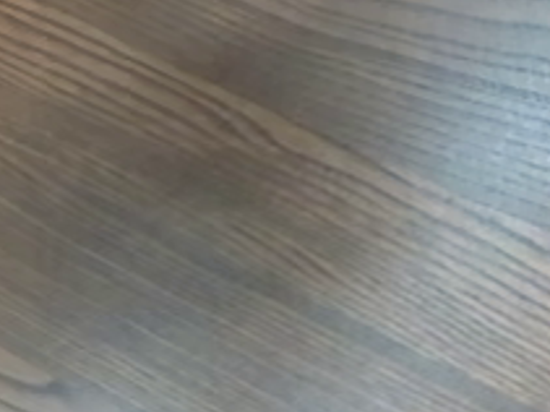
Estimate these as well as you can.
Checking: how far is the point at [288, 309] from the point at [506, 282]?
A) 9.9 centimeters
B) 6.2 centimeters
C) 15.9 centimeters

A

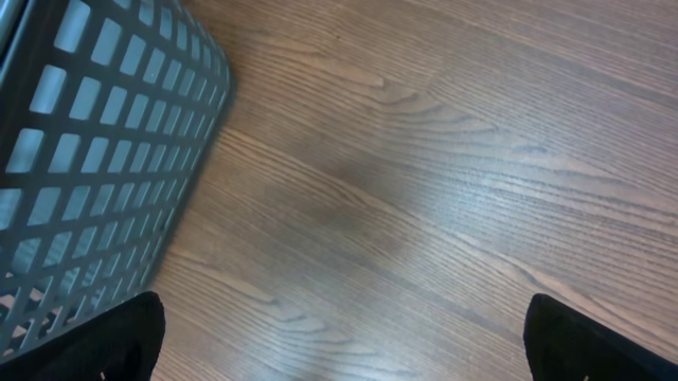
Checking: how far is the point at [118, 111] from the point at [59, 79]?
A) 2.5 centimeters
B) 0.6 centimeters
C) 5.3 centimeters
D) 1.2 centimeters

C

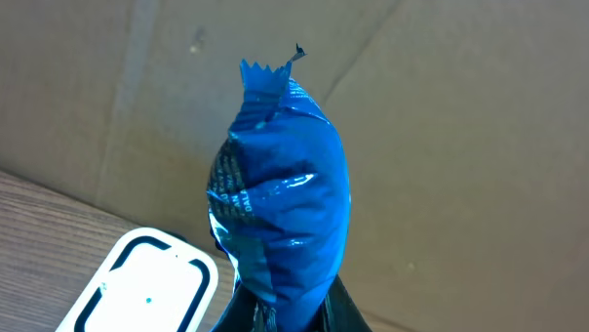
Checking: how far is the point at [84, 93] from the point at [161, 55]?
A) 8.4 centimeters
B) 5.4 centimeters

A

